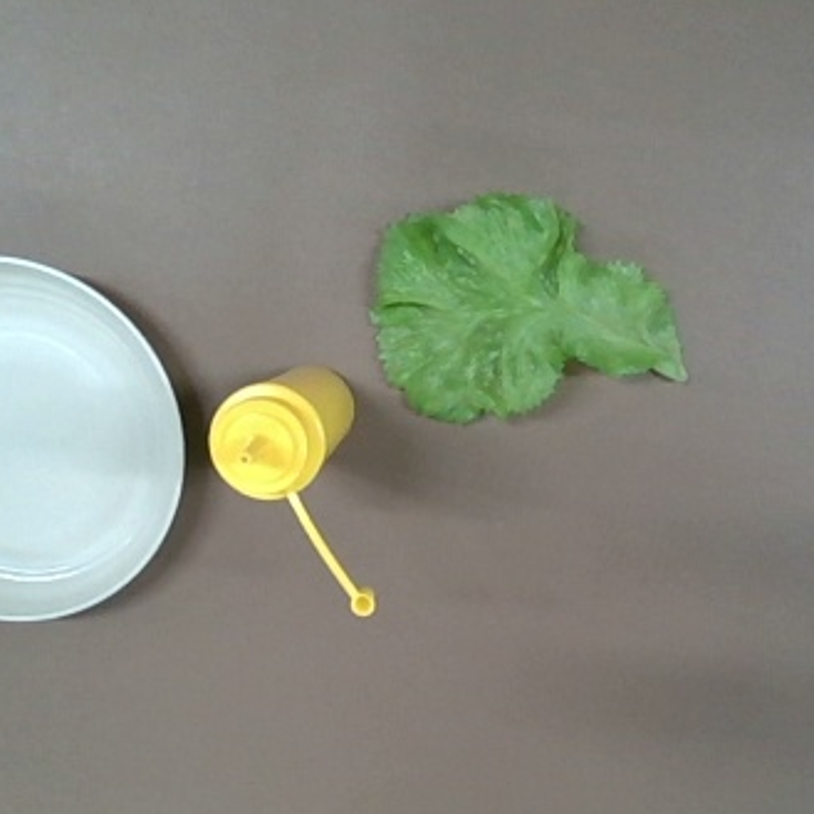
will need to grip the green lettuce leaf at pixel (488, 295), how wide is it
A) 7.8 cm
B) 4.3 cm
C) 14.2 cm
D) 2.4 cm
C) 14.2 cm
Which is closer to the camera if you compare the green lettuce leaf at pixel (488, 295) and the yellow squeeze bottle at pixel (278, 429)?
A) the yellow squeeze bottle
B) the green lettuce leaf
A) the yellow squeeze bottle
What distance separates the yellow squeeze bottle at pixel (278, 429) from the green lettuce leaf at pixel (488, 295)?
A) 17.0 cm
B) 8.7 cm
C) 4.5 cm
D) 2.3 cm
A) 17.0 cm
